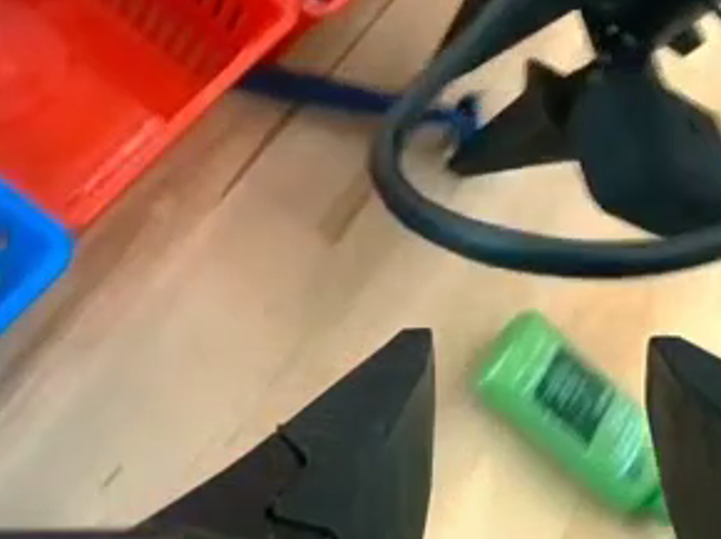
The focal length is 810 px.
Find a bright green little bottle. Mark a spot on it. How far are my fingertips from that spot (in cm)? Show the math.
Where the fingertips would meet: at (544, 367), depth ≈ 11.0 cm
Bright green little bottle: at (565, 406), depth ≈ 30.0 cm
Ahead = object depth − fingertip depth = 30.0 − 11.0 = 19.0 cm
Right of the fingertips ≈ 2.6 cm
Down from the fingertips ≈ 4.8 cm
Straight-line distance = √(ahead² + right² + down²) = √(19.0² + 2.6² + 4.8²) = 19.8 cm
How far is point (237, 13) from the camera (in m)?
0.292
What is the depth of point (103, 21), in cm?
31.4
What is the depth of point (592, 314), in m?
0.378
